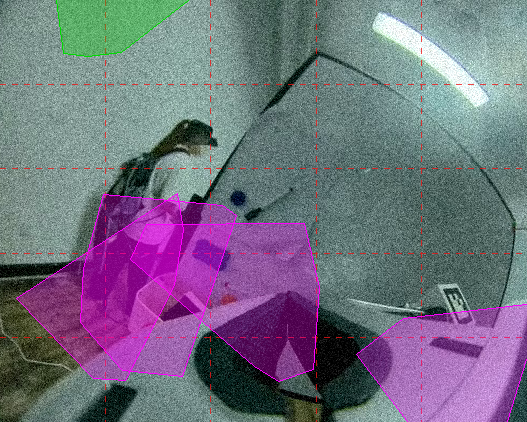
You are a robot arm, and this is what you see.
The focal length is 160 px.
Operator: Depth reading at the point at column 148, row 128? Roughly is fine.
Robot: 110 cm.
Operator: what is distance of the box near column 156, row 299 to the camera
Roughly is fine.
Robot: 26 cm.
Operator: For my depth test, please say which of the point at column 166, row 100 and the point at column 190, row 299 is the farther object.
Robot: The point at column 166, row 100.
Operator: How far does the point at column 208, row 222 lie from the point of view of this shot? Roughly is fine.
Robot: 32 cm.
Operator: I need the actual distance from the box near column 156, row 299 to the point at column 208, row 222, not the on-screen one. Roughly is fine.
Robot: 18 cm.
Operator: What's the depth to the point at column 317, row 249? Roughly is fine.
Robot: 30 cm.
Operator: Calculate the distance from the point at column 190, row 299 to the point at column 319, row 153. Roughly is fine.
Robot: 36 cm.
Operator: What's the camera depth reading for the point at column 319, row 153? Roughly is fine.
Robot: 32 cm.
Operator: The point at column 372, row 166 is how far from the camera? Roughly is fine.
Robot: 32 cm.
